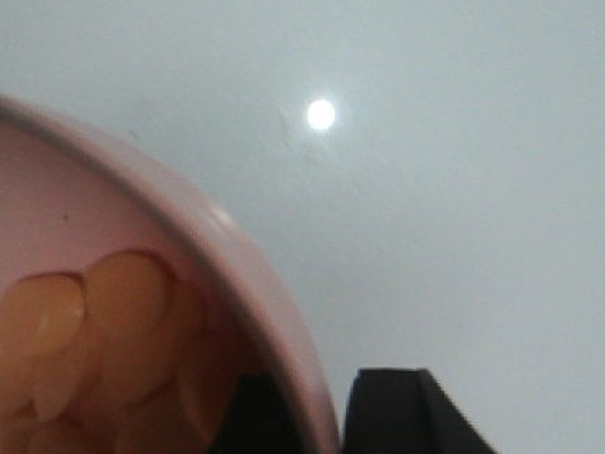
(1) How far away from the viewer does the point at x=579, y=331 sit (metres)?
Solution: 0.333 metres.
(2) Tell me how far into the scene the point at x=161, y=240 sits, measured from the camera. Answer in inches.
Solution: 5.8 inches.
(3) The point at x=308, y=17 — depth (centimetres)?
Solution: 39.3 centimetres.
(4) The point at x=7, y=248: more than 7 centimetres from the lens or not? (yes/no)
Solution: Yes.
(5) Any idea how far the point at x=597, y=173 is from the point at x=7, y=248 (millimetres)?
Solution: 311 millimetres.
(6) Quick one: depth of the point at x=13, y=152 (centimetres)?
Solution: 13.1 centimetres.
